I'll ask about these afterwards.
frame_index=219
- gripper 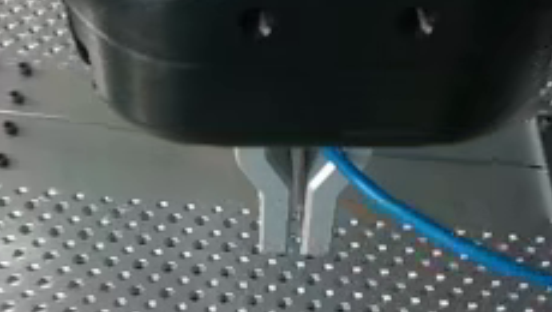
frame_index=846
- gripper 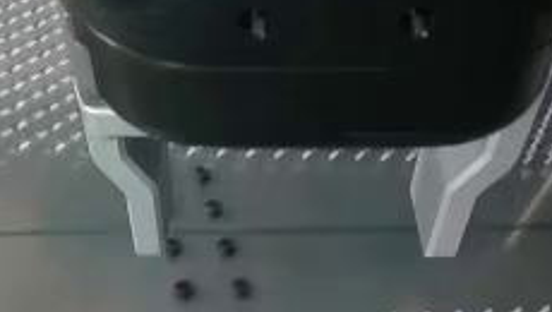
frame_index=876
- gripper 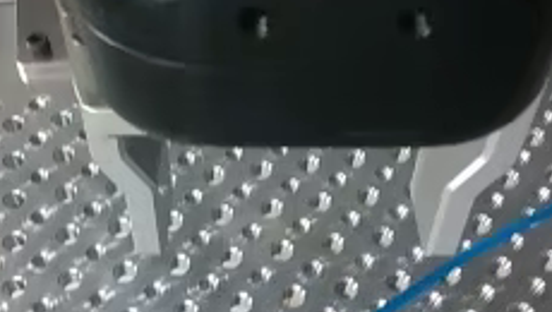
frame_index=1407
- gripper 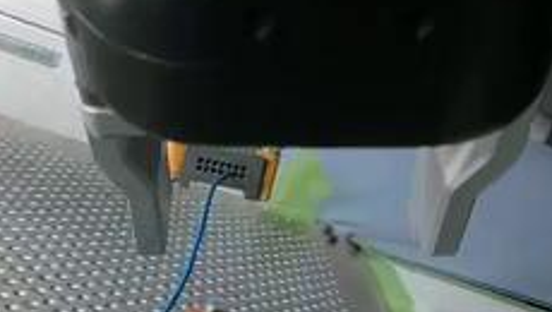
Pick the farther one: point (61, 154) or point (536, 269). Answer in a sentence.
Comparing point (61, 154) with point (536, 269), the object at greater depth is point (536, 269).
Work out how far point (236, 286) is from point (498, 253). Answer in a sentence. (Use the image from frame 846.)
The distance of point (236, 286) from point (498, 253) is about 17.9 centimeters.
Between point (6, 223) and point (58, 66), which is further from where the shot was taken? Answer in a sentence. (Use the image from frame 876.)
For point (58, 66) versus point (6, 223), the deeper object is point (58, 66).
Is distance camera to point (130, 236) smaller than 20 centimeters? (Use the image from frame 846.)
No
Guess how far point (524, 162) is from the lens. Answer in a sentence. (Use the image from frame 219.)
The distance from the camera to point (524, 162) comes out to 59.6 centimeters.
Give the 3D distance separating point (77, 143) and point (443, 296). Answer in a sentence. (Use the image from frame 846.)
Measured in 3D, the distance from point (77, 143) to point (443, 296) is 23.0 centimeters.
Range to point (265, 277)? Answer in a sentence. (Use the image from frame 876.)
The range from the camera to point (265, 277) is 27.3 centimeters.
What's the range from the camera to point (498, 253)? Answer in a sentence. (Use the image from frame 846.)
The depth at point (498, 253) is 45.6 centimeters.
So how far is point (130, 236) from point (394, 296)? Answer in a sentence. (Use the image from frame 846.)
The real-world distance between point (130, 236) and point (394, 296) is approximately 14.8 centimeters.
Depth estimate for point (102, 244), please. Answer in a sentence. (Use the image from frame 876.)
The depth of point (102, 244) is 27.5 centimeters.
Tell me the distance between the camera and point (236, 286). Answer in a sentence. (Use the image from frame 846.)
Point (236, 286) sits 37.0 centimeters from the camera.
